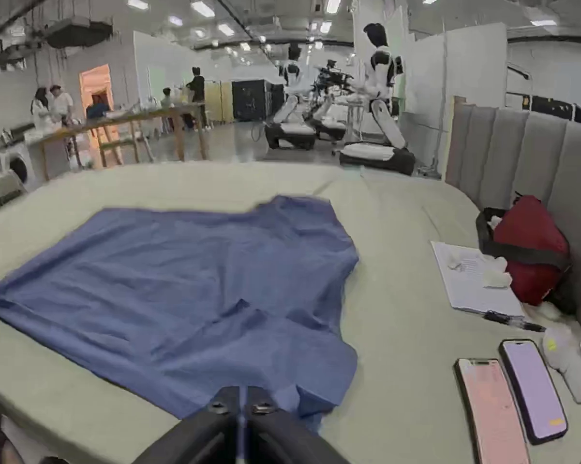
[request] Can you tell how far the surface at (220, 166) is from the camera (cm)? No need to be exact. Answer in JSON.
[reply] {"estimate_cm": 111}
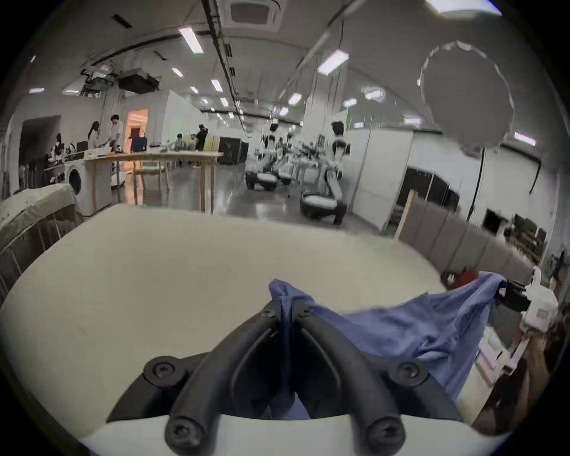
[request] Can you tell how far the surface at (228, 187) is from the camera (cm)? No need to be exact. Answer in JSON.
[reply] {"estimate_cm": 355}
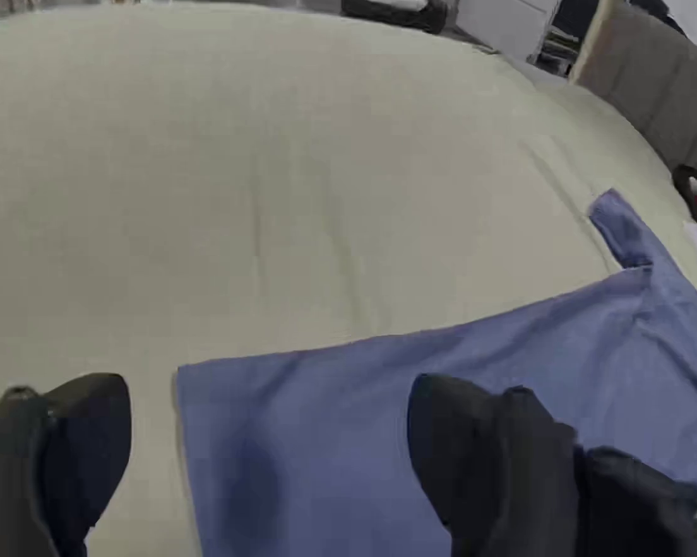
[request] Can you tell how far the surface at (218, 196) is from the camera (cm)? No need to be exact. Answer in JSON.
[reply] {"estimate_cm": 25}
